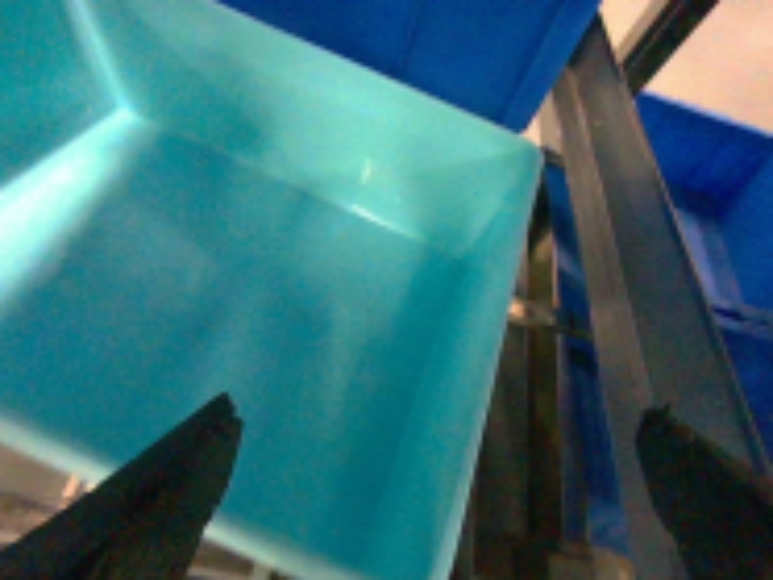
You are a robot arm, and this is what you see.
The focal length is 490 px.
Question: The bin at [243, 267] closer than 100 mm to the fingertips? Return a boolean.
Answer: false

